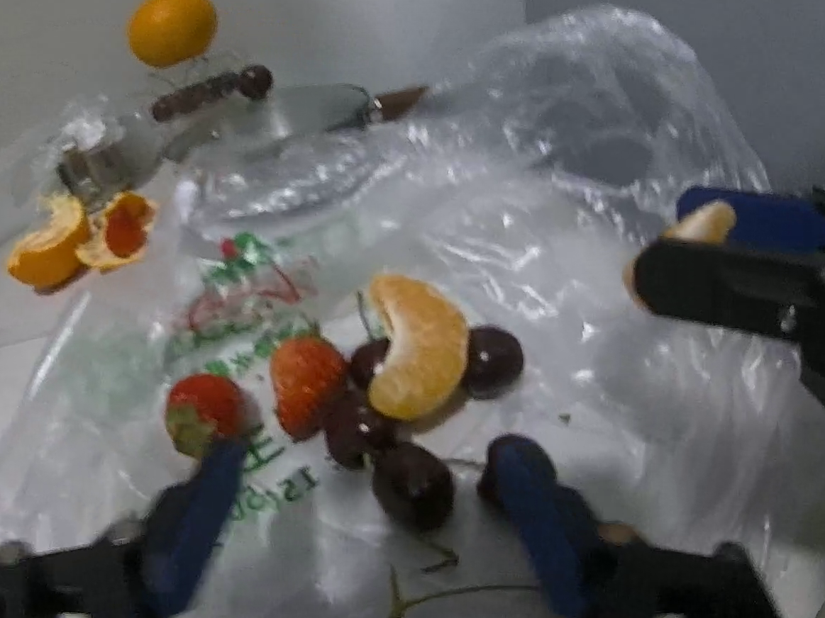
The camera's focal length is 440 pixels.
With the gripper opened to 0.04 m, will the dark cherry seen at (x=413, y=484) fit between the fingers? yep
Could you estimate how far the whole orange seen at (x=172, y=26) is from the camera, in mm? approximately 307 mm
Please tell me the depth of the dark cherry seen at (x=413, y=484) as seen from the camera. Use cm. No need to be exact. approximately 12 cm
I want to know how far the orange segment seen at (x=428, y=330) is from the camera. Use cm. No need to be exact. approximately 15 cm
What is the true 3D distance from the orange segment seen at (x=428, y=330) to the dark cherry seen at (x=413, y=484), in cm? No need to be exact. approximately 6 cm
